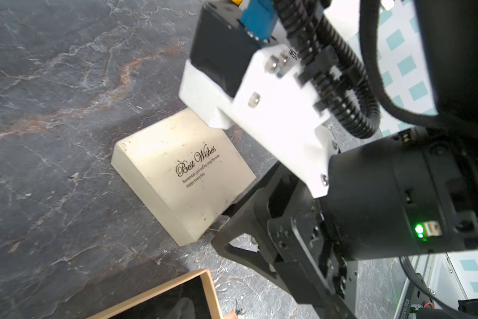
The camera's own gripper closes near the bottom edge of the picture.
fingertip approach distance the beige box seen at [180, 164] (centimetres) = 8.7
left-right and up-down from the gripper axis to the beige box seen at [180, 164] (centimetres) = 5.6 left, 2.9 up
